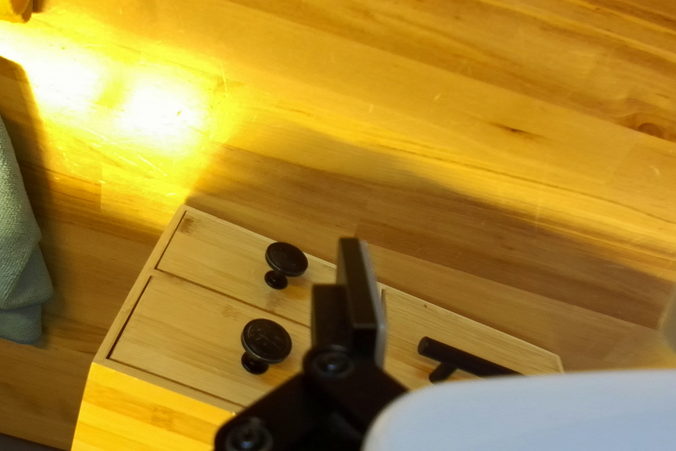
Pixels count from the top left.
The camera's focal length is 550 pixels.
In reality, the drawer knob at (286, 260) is 2.7 centimetres wide.
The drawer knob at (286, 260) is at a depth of 37.3 centimetres.
